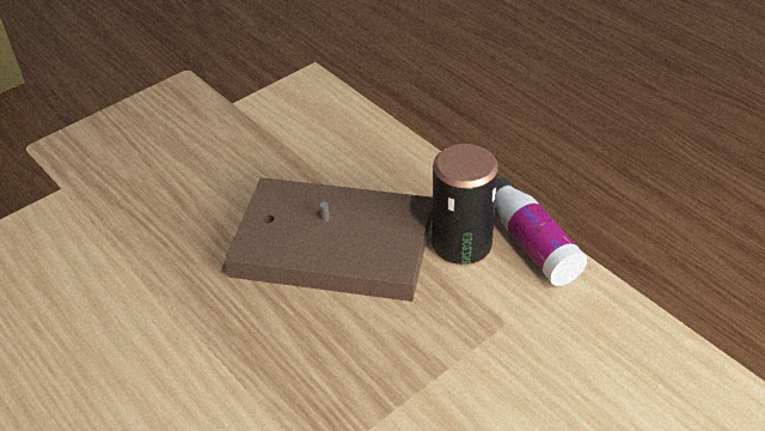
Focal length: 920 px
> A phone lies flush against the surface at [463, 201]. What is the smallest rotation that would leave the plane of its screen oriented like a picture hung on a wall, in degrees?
0
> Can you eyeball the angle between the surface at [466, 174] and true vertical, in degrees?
90
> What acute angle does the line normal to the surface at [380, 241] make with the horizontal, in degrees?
90
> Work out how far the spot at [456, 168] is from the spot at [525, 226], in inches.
4.4
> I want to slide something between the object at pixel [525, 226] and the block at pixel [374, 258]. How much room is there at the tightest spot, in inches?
2.4
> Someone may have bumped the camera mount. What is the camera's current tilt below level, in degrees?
45
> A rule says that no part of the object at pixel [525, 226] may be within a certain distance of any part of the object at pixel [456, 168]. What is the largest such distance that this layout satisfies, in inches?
0.6
